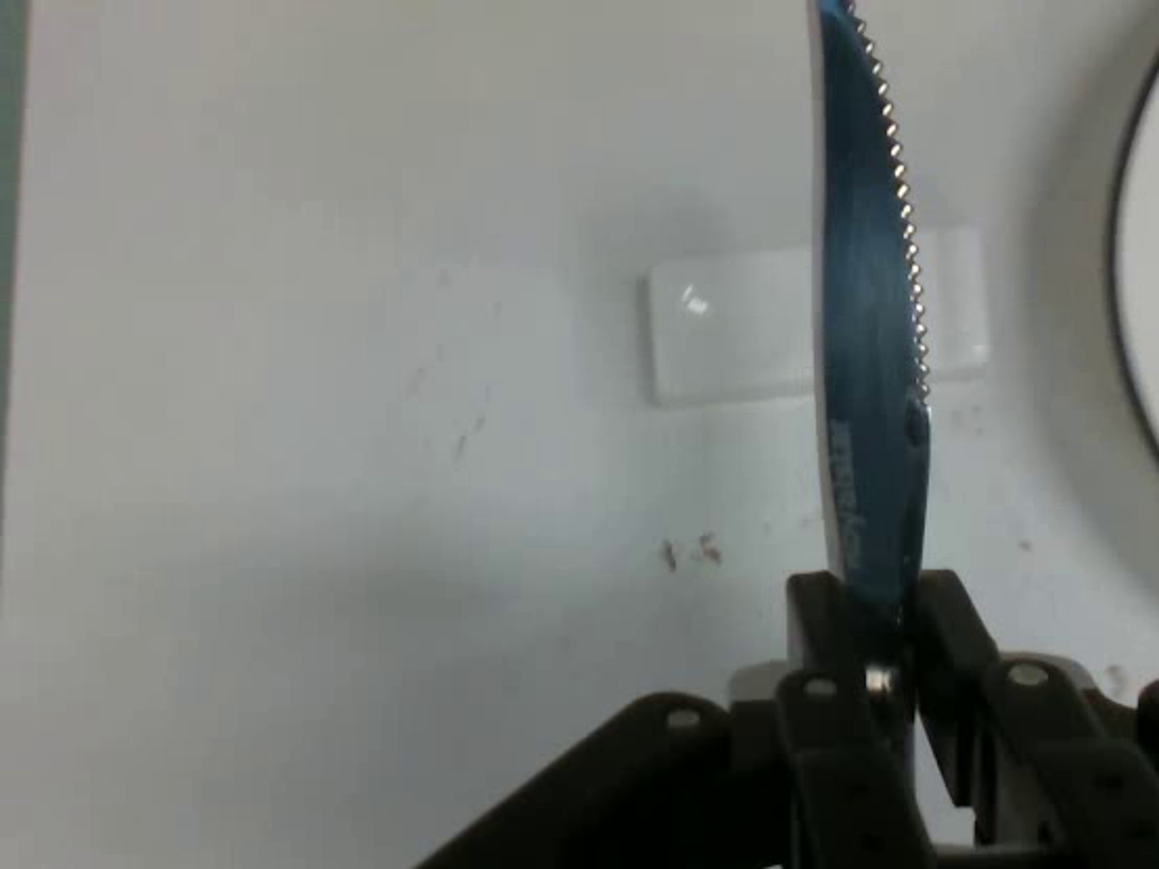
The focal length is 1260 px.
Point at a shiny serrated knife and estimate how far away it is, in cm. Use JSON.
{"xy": [871, 325], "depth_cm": 17.7}
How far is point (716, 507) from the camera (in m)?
0.291
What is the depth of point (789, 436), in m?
0.289
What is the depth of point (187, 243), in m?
0.313
